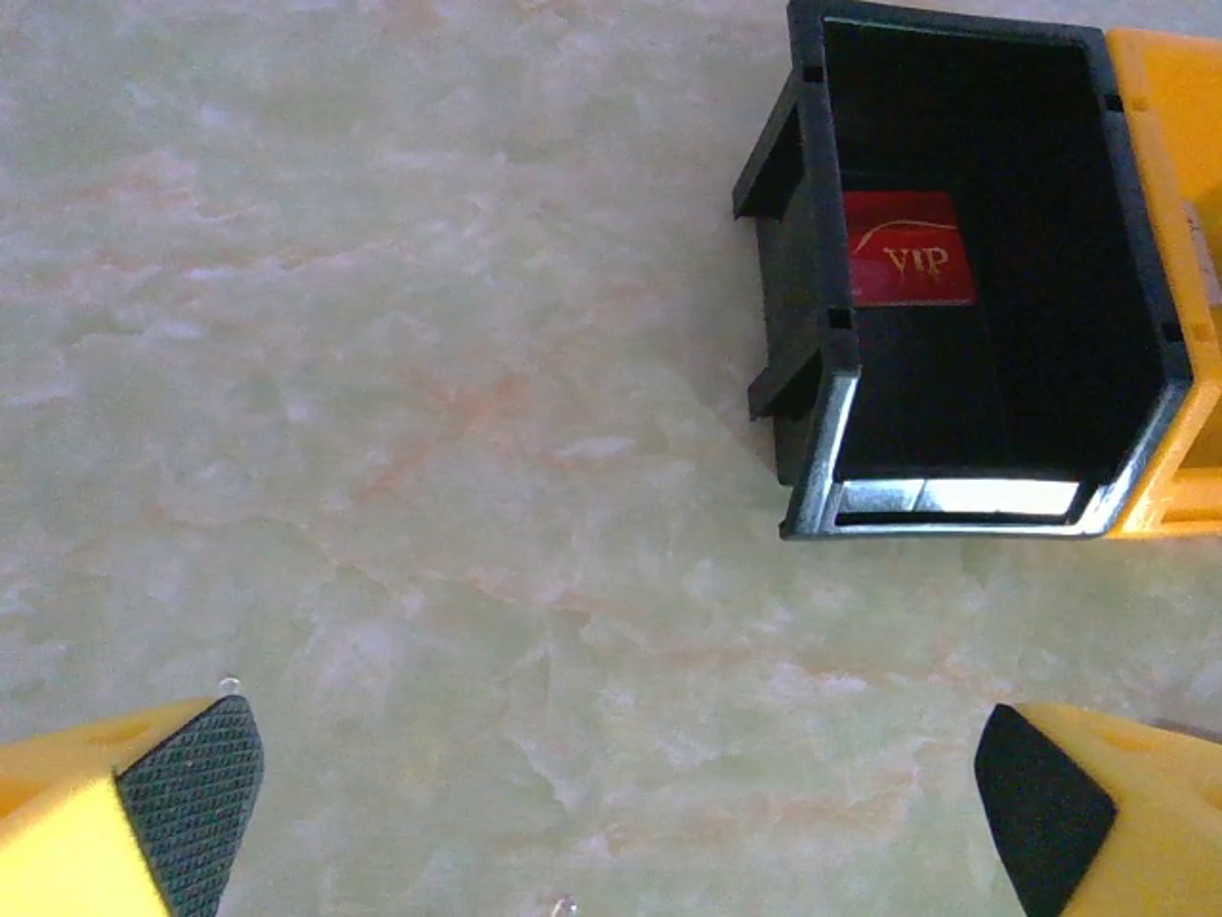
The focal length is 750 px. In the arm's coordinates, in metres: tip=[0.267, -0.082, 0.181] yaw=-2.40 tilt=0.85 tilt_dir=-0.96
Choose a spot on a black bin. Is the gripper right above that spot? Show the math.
Black bin: at (802, 287)
Where the gripper would land: (544, 706)
Offset right in the image ≈ 0.076 m
Offset up in the image ≈ 0.133 m
Image right, in the arm's axes = (cos(yaw), sin(yaw)) = (cos(-2.40), sin(-2.40)) = (-0.737, -0.675)
Image up, in the arm's axes = (-sin(yaw), cos(yaw)) = (0.675, -0.737)
Move = offset right × image right + offset up × image up = 0.076 × (-0.737, -0.675) + 0.133 × (0.675, -0.737) = (0.034, -0.149) m
New position = tip + move = (0.267, -0.082) + (0.034, -0.149) = (0.301, -0.231) m
Distance to move = √(0.034² + (-0.149)²) = 0.153 m
Lined up (within 0.02 m)? 0.153 ≥ 0.02, so no
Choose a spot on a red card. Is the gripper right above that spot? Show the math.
Red card: at (911, 247)
Where the gripper would land: (544, 706)
Offset right in the image ≈ 0.147 m
Offset up in the image ≈ 0.188 m
Image right, in the arm's axes = (cos(yaw), sin(yaw)) = (cos(-2.40), sin(-2.40)) = (-0.737, -0.675)
Image up, in the arm's axes = (-sin(yaw), cos(yaw)) = (0.675, -0.737)
Move = offset right × image right + offset up × image up = 0.147 × (-0.737, -0.675) + 0.188 × (0.675, -0.737) = (0.019, -0.238) m
New position = tip + move = (0.267, -0.082) + (0.019, -0.238) = (0.286, -0.320) m
Distance to move = √(0.019² + (-0.238)²) = 0.239 m
Lined up (within 0.02 m)? 0.239 ≥ 0.02, so no
